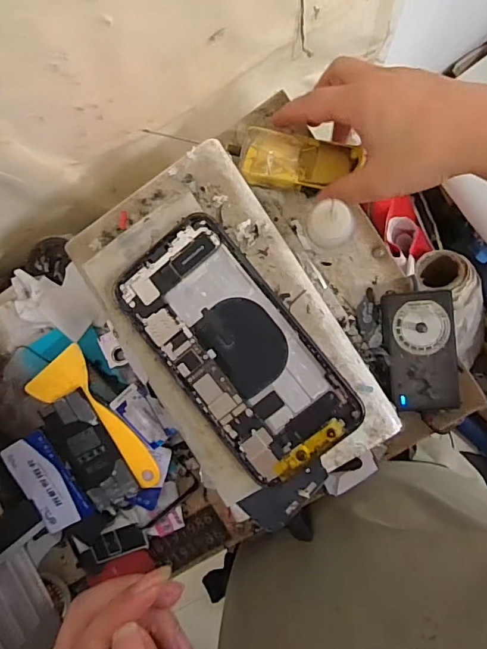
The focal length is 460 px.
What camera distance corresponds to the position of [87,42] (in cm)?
30.7

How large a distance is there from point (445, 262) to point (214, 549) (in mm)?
681

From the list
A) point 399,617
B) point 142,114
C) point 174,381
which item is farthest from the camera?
point 142,114

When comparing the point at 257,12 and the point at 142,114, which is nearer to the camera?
the point at 257,12

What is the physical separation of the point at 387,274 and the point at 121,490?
0.926ft

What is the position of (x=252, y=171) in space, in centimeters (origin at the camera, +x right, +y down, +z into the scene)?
(0.7, -11.9, 36.2)

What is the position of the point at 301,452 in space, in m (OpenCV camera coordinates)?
(0.032, 0.071, 0.258)

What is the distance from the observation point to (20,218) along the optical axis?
453mm

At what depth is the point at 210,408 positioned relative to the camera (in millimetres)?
264

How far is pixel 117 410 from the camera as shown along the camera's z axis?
0.384 m

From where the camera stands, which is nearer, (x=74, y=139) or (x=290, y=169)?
(x=290, y=169)

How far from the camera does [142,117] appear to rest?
0.418m

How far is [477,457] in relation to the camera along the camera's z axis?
1.361 meters

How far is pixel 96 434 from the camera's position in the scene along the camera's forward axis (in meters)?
0.383

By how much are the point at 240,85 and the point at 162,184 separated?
0.673 feet

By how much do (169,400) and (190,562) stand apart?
0.217m

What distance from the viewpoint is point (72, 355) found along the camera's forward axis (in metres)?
0.383

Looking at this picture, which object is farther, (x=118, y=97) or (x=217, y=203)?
(x=118, y=97)

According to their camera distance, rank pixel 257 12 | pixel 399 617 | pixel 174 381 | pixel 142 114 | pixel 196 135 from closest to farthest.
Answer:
pixel 174 381 → pixel 399 617 → pixel 257 12 → pixel 142 114 → pixel 196 135

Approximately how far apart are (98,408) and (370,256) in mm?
256

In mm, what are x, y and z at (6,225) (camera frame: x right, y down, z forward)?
(-233, -97, 455)

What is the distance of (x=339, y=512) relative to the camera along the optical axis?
15.65 inches
